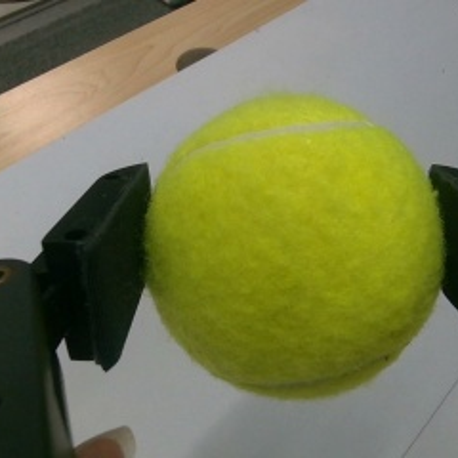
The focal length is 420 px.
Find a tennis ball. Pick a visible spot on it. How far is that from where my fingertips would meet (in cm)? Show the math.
Where the fingertips would meet: at (279, 210), depth ≈ 10.8 cm
Tennis ball: at (294, 245), depth ≈ 6.0 cm
Ahead = object depth - fingertip depth = 6.0 - 10.8 = -4.8 cm
Right of the fingertips ≈ 0.0 cm
Down from the fingertips ≈ 0.7 cm
Total distance = √(ahead² + right² + down²) = √((-4.8)² + 0.0² + 0.7²) = 4.9 cm
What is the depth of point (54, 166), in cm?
28.9
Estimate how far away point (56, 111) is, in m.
0.347
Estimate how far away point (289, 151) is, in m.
0.063
